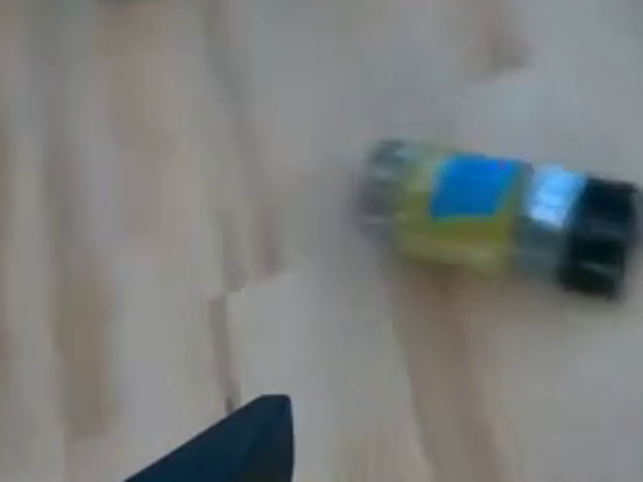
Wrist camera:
I want to know how far the point at [322, 480] is from the camera.
Answer:
Roughly 0.321 metres.
I want to know how far the point at [221, 469] is from the camera.
Answer:
Roughly 0.080 metres.
I want to know how far the point at [379, 469] is from the camera.
Answer:
Roughly 0.312 metres.
I want to know how far the point at [457, 433] is from the camera.
Answer:
Roughly 0.302 metres.
